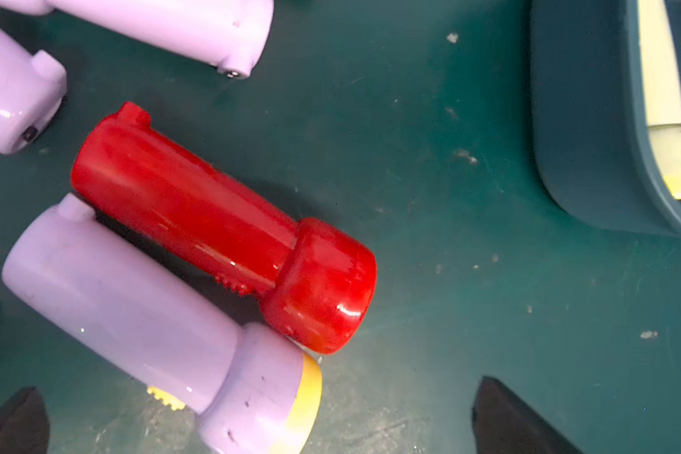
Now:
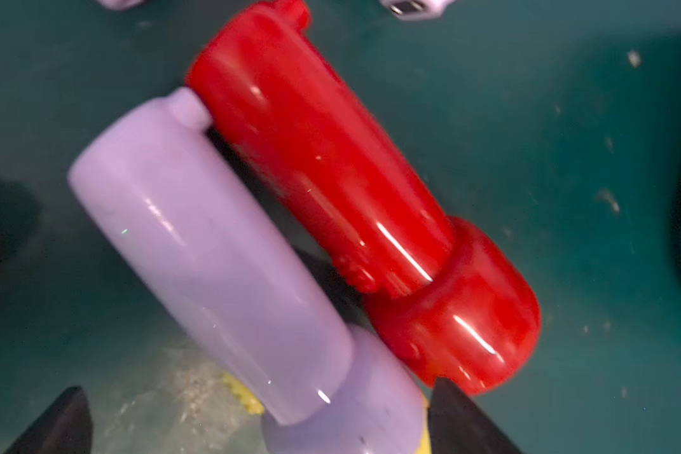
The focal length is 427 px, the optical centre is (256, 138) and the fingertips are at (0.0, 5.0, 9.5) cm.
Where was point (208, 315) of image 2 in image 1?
[117, 349]
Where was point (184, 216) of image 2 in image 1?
[82, 284]
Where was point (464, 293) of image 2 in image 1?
[306, 275]
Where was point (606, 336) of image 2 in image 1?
[496, 267]
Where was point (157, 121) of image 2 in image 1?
[49, 223]
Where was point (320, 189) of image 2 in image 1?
[181, 234]
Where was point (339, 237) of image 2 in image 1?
[209, 262]
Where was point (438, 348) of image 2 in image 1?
[303, 320]
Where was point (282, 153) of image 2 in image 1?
[147, 217]
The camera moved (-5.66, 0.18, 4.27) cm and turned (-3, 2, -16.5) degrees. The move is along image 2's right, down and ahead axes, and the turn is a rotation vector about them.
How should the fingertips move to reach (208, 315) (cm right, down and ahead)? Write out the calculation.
In image 1: (117, 349)
Lens distortion: small
Corrected for the turn = (117, 349) rotated by (3, -2, 16.5) degrees = (53, 276)
Disparity in x = 53 - 208 = -155 px
Pixels from centre = 53 - 256 = -203 px
Depth = (focal length · move right - pixels from centre · move ahead) / disparity = (427 · (-5.66) - (-203) · 4.27) / (-155) = (-2416.82 - (-866.81)) / (-155) = -1550.01 / (-155) = 10.0 cm
Right of the camera ≈ -1.1 cm
Down from the camera ≈ 3.9 cm
Offset = (right, down, depth) - fingertips = (-1.1, 3.9, 10.0) - (0.0, 5.0, 9.5) = (-1.1, -1.1, 0.5) cm
Would the fingertips close on that exact spot? maybe
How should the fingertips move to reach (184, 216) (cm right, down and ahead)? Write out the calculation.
In image 1: (82, 284)
Lens distortion: small
Corrected for the turn = (82, 284) rotated by (3, -2, 16.5) degrees = (36, 205)
Disparity in x = 36 - 184 = -148 px
Pixels from centre = 36 - 256 = -220 px
Depth = (focal length · move right - pixels from centre · move ahead) / disparity = (427 · (-5.66) - (-220) · 4.27) / (-148) = (-2416.82 - (-939.4)) / (-148) = -1477.42 / (-148) = 10.0 cm
Right of the camera = (x - centre x) · depth / focal length = (184 - 256) · 10.0 / 427 = -1.7 cm
Down from the camera = (y - centre y) · depth / focal length = (216 - 138) · 10.0 / 427 = 1.8 cm
Offset = (right, down, depth) - fingertips = (-1.7, 1.8, 10.0) - (0.0, 5.0, 9.5) = (-1.7, -3.2, 0.5) cm
Would the fingertips close on that exact spot? no
